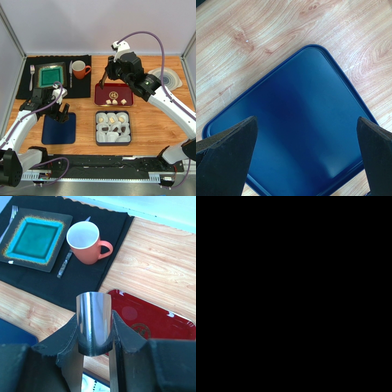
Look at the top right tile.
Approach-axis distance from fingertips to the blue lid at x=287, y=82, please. 76 millimeters
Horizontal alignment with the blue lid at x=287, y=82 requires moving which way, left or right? Left
